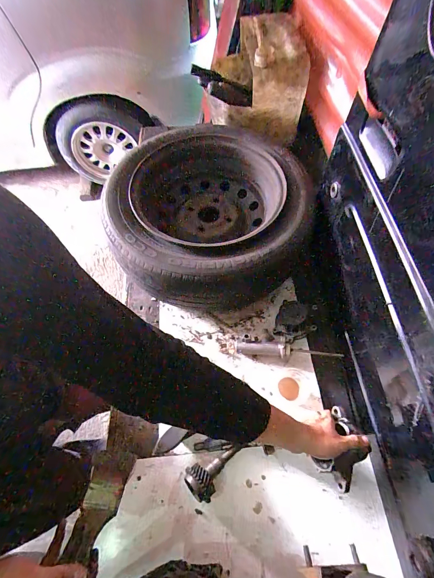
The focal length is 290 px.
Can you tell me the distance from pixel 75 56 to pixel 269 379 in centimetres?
162.4

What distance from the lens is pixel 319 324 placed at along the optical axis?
2.207 ft

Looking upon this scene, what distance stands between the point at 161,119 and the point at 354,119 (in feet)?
4.040

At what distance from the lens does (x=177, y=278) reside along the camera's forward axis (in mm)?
620

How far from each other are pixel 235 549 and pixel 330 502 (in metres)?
0.198

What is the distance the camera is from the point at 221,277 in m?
0.609

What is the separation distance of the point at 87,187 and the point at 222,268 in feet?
5.611

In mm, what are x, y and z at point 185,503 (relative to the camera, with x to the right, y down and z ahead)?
(-61, 418, 560)

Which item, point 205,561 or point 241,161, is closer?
point 205,561

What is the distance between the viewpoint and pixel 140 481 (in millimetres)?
573

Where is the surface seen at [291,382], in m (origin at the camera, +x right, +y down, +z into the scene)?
(0.160, 0.202, 0.615)

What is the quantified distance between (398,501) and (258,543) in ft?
0.890

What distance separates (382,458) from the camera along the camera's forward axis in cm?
58.1

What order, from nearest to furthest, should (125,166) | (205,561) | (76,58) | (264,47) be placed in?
(205,561)
(264,47)
(76,58)
(125,166)

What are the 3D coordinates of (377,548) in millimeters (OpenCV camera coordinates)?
(293, 475, 524)

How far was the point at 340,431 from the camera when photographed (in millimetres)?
485

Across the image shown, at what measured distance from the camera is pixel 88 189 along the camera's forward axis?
6.319 feet

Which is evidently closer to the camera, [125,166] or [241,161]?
[241,161]

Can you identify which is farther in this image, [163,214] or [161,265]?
[163,214]

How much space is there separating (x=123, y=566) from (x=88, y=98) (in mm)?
1842

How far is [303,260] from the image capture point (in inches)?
24.83

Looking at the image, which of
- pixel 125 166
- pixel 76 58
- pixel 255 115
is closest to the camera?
pixel 255 115

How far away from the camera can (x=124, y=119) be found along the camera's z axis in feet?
5.114
